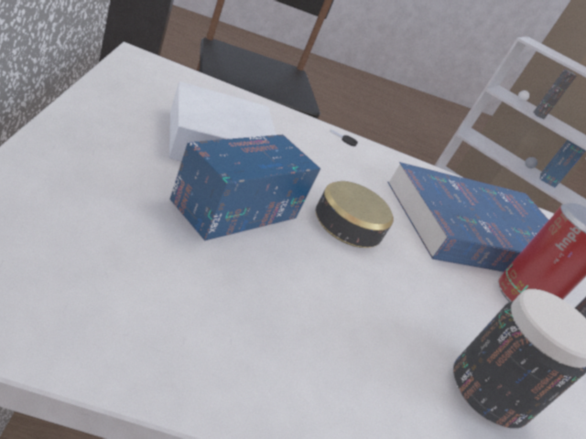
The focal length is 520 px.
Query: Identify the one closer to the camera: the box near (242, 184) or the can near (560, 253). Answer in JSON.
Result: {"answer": "box"}
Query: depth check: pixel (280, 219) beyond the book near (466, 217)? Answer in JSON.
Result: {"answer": false}
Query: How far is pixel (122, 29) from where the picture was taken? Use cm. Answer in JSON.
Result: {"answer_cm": 206.5}
